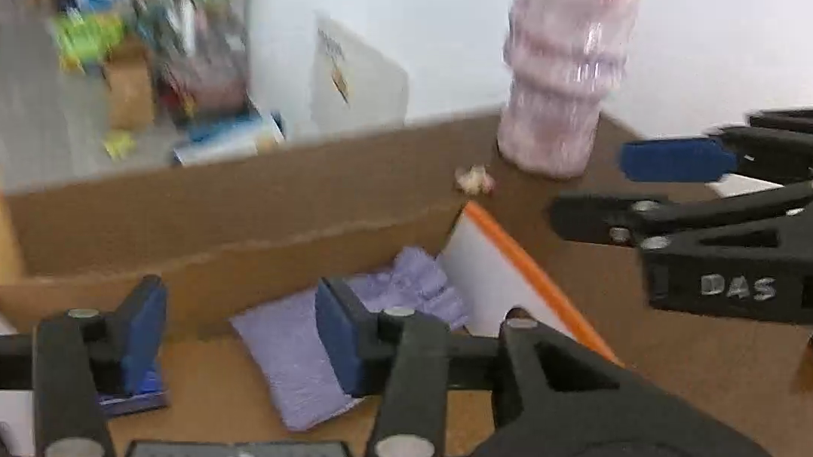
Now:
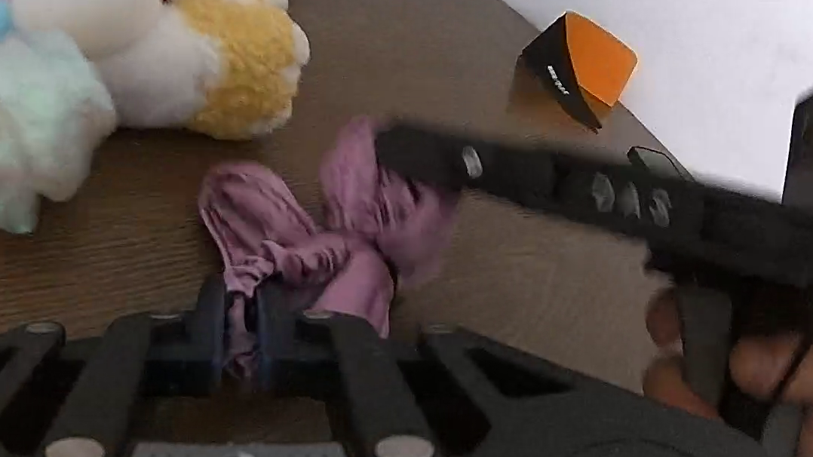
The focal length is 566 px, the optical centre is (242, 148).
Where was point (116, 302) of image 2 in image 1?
out of view
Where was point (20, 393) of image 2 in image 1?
on the gripper
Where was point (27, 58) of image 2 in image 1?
out of view
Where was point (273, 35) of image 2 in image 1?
out of view
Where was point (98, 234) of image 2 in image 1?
out of view
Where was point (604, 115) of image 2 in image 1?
out of view
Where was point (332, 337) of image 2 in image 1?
on the gripper
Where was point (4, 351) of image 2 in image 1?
on the gripper
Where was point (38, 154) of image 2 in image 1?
out of view
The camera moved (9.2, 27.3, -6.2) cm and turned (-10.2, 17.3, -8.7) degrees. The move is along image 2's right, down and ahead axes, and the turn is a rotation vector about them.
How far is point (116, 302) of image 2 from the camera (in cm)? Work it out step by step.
In image 1: out of view, so can't triangulate
Estimated depth ≈ 17.3 cm
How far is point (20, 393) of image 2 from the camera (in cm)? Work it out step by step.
In image 1: it moves with the camera, so can't triangulate
Estimated depth ≈ 6.8 cm
